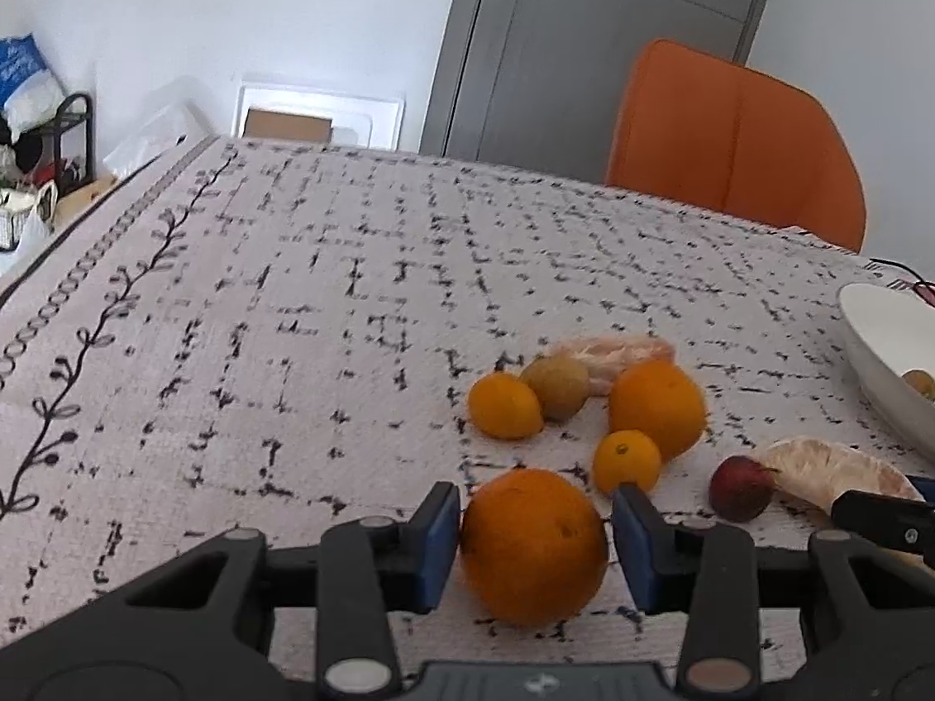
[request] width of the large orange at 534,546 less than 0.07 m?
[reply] Yes.
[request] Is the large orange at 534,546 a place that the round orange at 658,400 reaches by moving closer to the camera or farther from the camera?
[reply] Closer.
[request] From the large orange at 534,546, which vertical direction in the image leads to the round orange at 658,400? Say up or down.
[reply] Up.
